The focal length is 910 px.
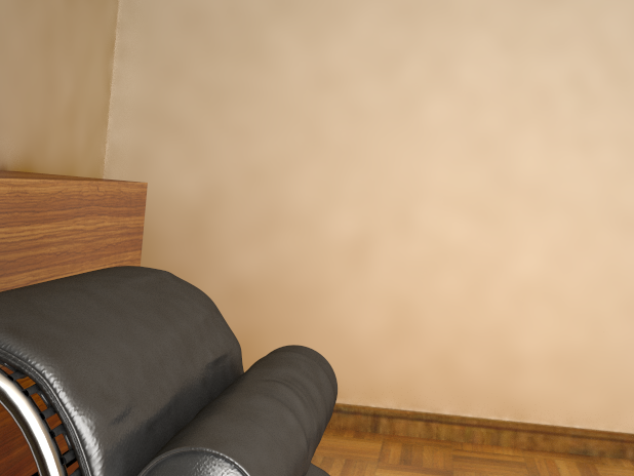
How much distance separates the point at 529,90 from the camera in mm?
3394

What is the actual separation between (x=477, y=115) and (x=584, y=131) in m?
0.41

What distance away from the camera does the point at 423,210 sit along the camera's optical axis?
3.47 metres

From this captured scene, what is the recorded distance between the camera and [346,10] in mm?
3472

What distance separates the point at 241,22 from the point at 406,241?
1.07 metres

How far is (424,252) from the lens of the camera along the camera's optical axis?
3481mm

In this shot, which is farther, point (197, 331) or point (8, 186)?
point (8, 186)

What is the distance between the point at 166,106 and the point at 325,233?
2.64ft

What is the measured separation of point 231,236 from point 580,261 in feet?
4.42

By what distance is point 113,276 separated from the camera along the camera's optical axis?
1225 millimetres

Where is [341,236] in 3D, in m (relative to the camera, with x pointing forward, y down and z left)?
(3.52, -0.01, -0.09)

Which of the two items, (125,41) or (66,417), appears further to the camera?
(125,41)

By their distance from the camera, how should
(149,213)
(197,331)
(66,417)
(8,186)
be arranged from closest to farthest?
(66,417) → (197,331) → (8,186) → (149,213)

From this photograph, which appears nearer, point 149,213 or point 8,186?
point 8,186

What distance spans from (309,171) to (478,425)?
117 centimetres

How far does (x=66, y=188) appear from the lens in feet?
7.23

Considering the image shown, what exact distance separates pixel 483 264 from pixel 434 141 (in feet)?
1.67

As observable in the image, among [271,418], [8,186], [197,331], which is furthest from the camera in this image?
[8,186]

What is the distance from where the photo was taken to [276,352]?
1.29 m

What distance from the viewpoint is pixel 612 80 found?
335 centimetres

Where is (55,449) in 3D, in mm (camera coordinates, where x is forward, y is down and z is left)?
(840, 188, 231)

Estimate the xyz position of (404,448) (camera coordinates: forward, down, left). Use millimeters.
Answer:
(3353, 767, -322)

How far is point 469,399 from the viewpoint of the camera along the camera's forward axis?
349cm
